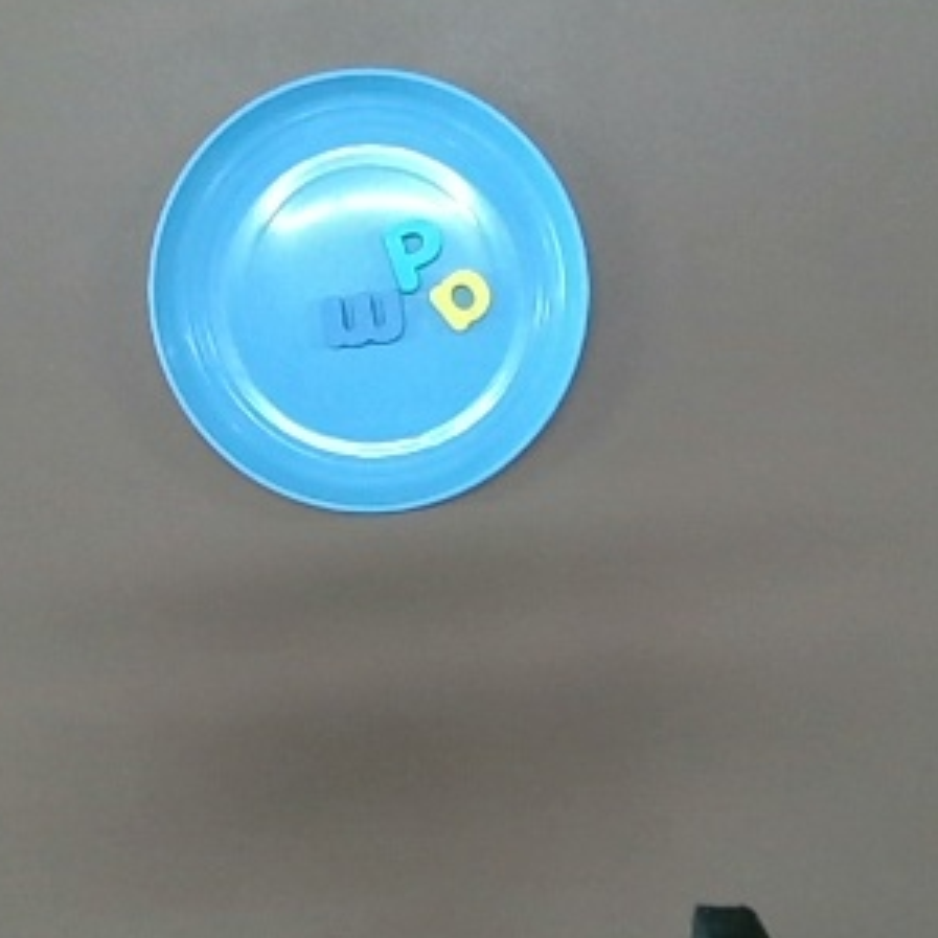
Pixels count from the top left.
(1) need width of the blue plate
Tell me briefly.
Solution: The estimated width of the blue plate is 19.7 cm.
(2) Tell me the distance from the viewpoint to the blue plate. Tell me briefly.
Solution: From where the picture was taken, the blue plate is about 56.3 cm away.
